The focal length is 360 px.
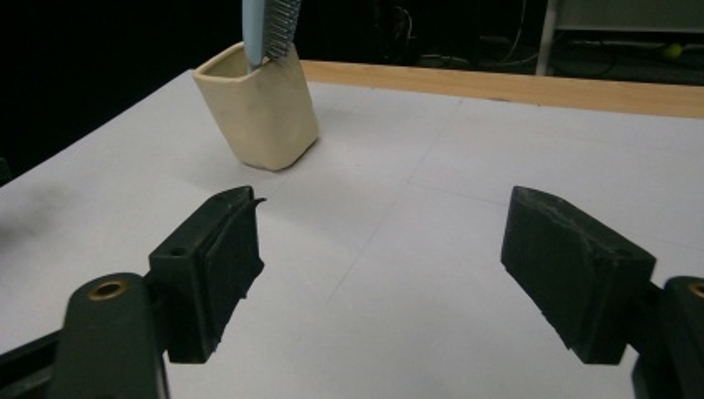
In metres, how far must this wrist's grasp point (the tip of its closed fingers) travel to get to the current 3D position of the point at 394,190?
0.215

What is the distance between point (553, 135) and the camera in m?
0.335

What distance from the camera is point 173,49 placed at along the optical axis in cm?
126.2

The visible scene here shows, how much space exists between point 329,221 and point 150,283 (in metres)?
0.247

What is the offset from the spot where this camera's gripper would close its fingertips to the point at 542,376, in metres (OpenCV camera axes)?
(0.096, 0.091, 0.084)

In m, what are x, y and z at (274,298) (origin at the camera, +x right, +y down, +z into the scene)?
(-0.057, 0.074, 0.269)

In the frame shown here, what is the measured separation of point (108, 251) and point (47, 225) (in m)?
0.118

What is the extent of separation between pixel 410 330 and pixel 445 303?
30 mm

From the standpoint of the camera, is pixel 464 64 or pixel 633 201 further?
pixel 464 64

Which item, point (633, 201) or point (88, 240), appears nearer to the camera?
point (633, 201)

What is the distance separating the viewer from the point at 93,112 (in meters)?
1.090

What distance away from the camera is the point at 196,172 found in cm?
41.2

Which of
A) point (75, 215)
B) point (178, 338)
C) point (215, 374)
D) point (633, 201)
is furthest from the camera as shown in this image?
point (75, 215)

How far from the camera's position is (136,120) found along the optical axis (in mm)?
550

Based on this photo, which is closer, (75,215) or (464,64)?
(75,215)

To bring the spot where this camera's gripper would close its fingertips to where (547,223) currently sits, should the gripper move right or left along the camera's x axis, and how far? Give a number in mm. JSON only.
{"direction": "right", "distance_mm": 35}

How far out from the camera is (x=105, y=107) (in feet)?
3.653

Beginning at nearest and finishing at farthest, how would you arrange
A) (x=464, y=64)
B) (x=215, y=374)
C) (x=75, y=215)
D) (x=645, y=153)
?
(x=215, y=374)
(x=645, y=153)
(x=75, y=215)
(x=464, y=64)

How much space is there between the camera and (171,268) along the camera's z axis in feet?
0.217

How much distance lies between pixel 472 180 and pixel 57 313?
1.213ft

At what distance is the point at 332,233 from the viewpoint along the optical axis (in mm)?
303

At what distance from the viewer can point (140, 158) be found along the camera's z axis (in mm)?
462

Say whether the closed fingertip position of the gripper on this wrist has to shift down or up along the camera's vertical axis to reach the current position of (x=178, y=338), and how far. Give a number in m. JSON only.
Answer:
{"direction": "down", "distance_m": 0.021}

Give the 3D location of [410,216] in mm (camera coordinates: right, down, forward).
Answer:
(49, 15, 298)

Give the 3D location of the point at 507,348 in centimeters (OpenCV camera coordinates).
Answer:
(9.1, 8.7, 21.1)

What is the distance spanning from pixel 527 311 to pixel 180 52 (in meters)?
1.415

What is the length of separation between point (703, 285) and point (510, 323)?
17.5 cm
